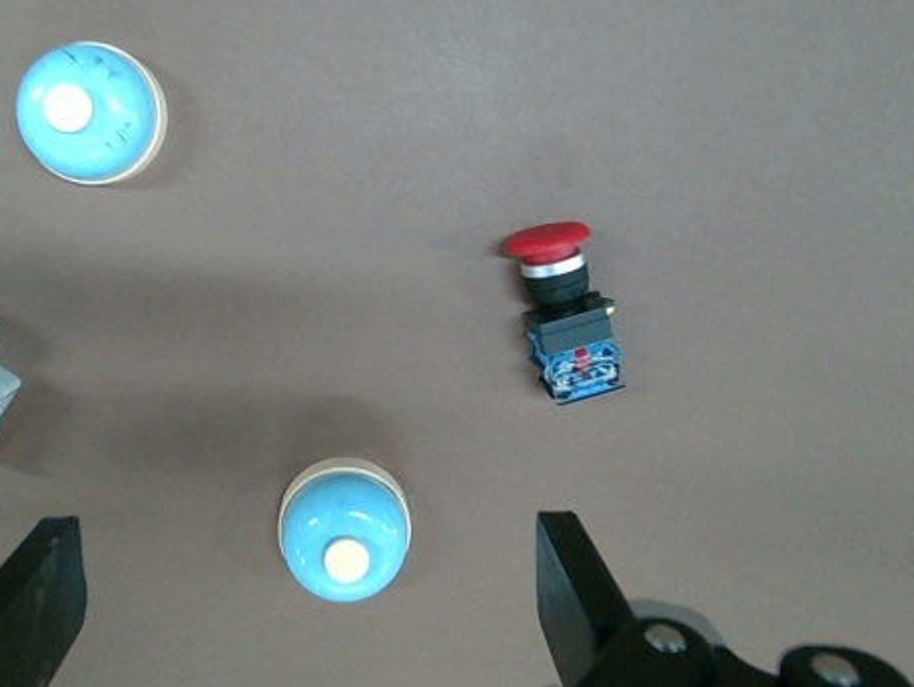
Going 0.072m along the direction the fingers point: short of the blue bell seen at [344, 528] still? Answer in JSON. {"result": true}
